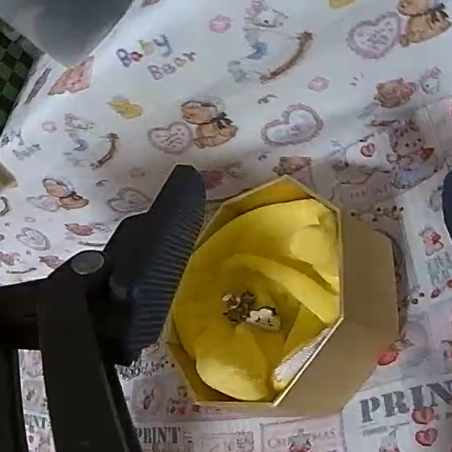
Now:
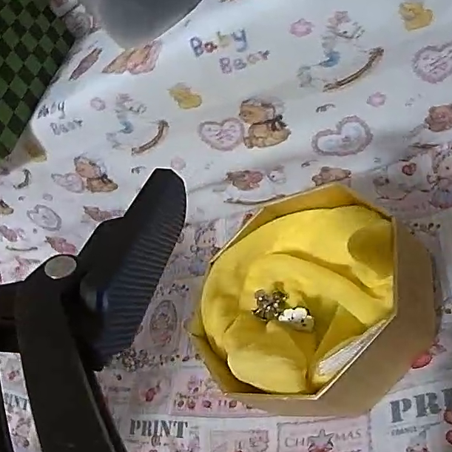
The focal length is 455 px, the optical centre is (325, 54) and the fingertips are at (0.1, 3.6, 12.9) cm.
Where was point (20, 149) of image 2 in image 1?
out of view
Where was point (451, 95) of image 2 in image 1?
[398, 69]
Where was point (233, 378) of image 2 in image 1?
[204, 385]
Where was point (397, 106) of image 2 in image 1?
[342, 88]
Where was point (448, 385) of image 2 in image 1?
[416, 382]
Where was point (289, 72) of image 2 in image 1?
[220, 70]
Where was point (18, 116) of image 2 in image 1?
out of view
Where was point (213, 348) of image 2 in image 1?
[186, 356]
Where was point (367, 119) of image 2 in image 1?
[313, 105]
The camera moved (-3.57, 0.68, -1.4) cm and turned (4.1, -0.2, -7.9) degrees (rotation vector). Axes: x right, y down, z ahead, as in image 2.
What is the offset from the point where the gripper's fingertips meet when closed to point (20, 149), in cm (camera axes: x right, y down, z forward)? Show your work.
In image 1: out of view, so can't triangulate
Depth by eye ≈ 26.5 cm
Right of the camera ≈ -21.7 cm
Down from the camera ≈ 6.8 cm
Offset = (right, down, depth) − fingertips = (-21.7, 6.8, 26.5) − (0.1, 3.6, 12.9) = (-21.8, 3.2, 13.6) cm
Between the fingers? no
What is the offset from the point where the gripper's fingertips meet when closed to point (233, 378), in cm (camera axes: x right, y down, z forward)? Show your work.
In image 1: (204, 385)
Lens distortion: too large to triangulate
Depth by eye ≈ 17.3 cm
Right of the camera ≈ -4.4 cm
Down from the camera ≈ 15.4 cm
Offset = (right, down, depth) − fingertips = (-4.4, 15.4, 17.3) − (0.1, 3.6, 12.9) = (-4.5, 11.8, 4.4) cm
Between the fingers? no
